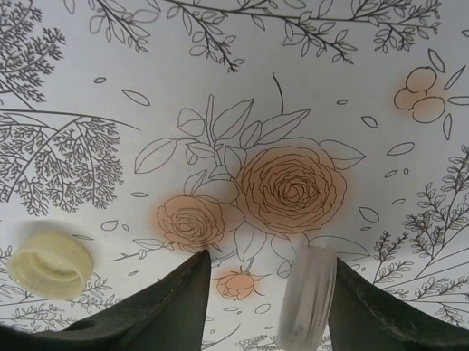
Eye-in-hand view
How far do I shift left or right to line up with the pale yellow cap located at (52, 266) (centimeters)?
9.5 cm left

